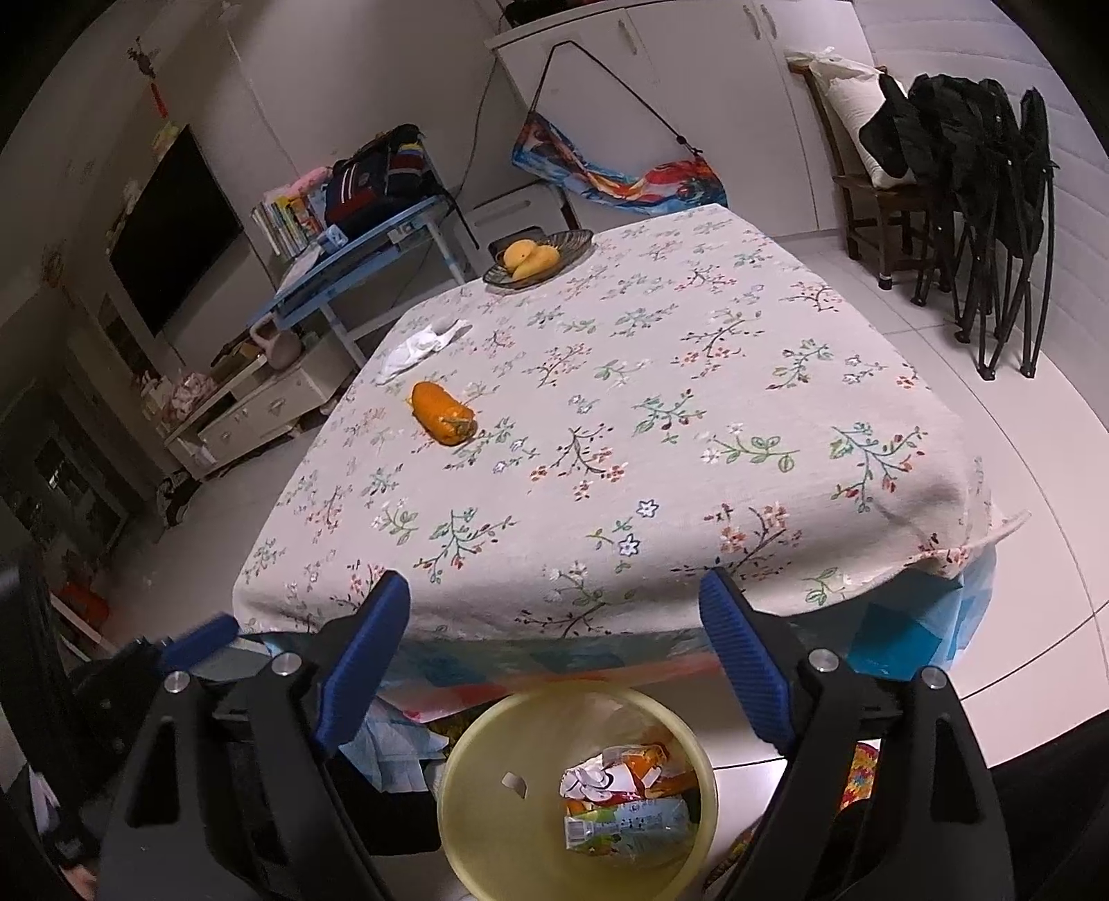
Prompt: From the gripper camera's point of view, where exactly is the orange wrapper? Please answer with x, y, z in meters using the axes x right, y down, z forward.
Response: (-0.077, -0.036, 0.287)

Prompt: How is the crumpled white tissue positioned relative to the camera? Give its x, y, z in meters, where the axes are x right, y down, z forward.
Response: (-0.148, -0.127, 0.432)

